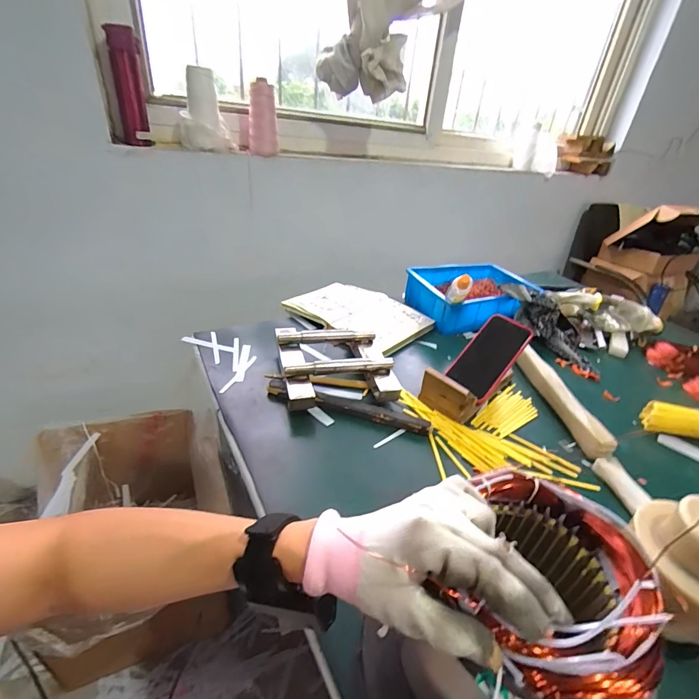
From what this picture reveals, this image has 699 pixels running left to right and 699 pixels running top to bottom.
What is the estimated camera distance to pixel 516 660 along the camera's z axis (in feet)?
0.66

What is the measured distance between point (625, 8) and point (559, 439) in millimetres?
1953

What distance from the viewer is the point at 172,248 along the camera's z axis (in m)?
1.69

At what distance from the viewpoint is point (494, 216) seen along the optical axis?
6.479 feet

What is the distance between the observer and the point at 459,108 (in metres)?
1.45

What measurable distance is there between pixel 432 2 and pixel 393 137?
38.2 cm

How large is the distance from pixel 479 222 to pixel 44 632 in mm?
2166

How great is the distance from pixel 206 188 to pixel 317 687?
156.9cm

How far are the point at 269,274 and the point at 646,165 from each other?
189.8cm

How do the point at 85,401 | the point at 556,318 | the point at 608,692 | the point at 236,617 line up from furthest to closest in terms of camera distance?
the point at 85,401 → the point at 236,617 → the point at 556,318 → the point at 608,692

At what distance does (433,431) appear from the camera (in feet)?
1.88

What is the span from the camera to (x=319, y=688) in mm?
865

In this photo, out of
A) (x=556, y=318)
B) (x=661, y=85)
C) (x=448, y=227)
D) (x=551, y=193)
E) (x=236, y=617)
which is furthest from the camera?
(x=448, y=227)

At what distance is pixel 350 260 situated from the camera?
7.048ft

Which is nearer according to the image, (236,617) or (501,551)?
(501,551)

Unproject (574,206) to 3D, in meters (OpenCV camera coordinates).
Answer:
(1.108, -0.705, 1.805)

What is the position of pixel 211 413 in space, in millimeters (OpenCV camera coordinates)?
(-365, 172, 1028)

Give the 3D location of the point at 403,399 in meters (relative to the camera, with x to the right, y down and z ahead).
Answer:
(0.090, 0.083, 0.619)

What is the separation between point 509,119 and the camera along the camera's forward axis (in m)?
1.78

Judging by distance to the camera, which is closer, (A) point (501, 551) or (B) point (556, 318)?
(A) point (501, 551)

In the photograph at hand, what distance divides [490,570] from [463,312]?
65.0 centimetres

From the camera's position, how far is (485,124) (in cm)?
168.2

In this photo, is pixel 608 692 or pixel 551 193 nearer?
pixel 608 692
